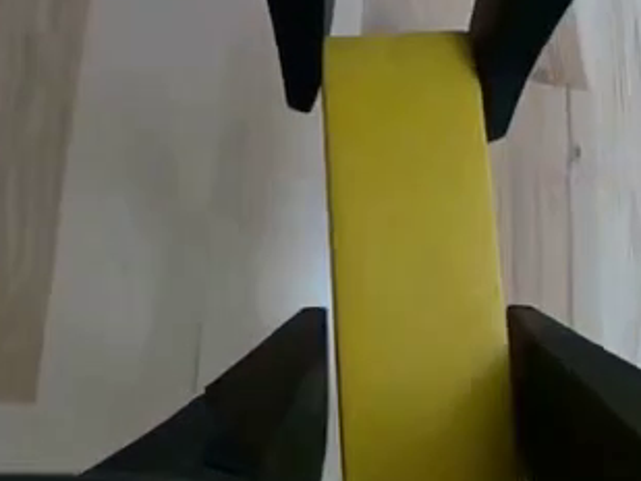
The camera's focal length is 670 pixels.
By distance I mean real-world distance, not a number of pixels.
Distance (the point at 573,320, the point at 252,322): 106 mm
the point at 173,448 distance from viewpoint: 65 mm
depth at the point at 308,86: 109 mm
